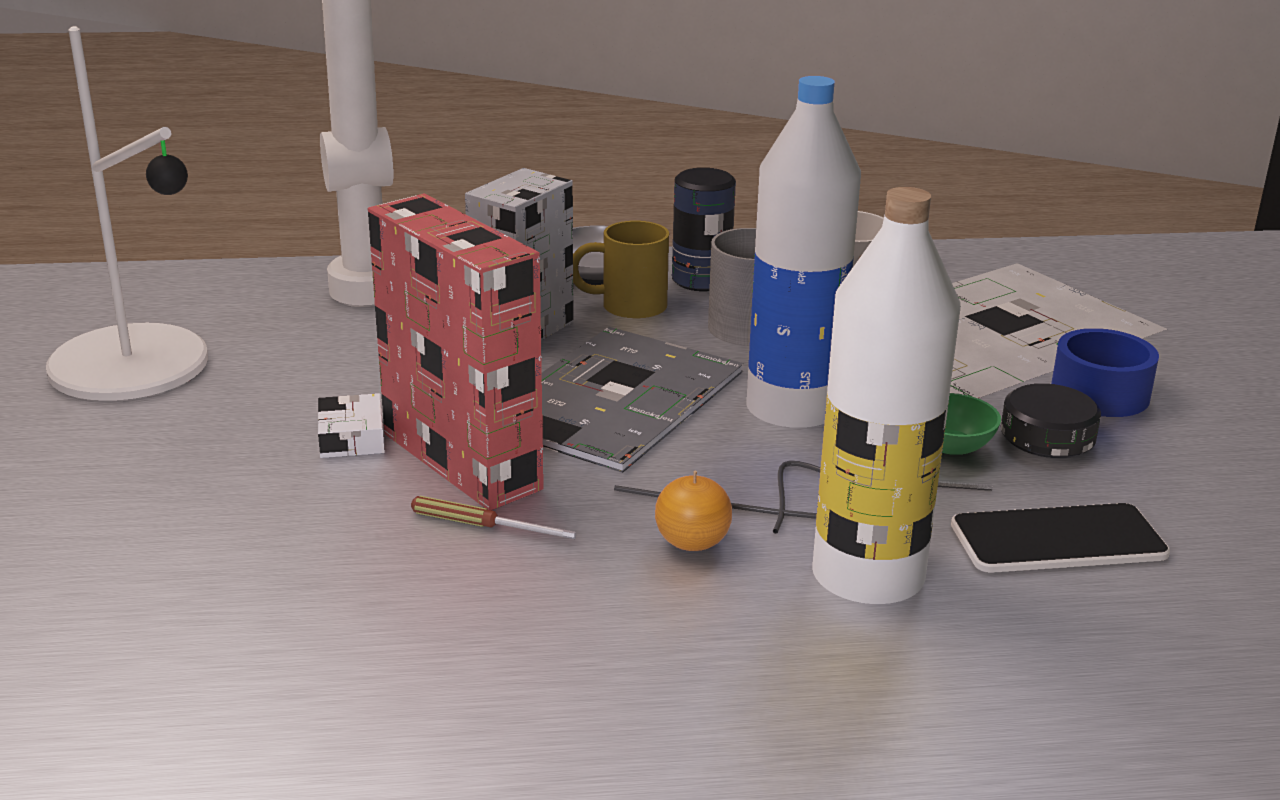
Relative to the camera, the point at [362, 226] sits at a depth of 1.55 m.
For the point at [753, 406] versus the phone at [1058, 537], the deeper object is the point at [753, 406].
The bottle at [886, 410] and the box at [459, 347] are 0.35 m apart.
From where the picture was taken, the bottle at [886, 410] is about 1.05 m away.
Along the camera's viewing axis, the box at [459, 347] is 1.19 m out.
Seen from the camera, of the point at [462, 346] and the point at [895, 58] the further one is the point at [895, 58].
